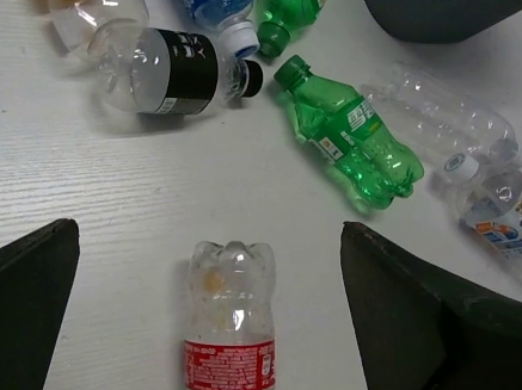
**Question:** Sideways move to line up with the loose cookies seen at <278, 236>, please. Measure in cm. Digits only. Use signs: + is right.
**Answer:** can't see any loose cookies

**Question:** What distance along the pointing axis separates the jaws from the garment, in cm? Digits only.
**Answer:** can't see any garment

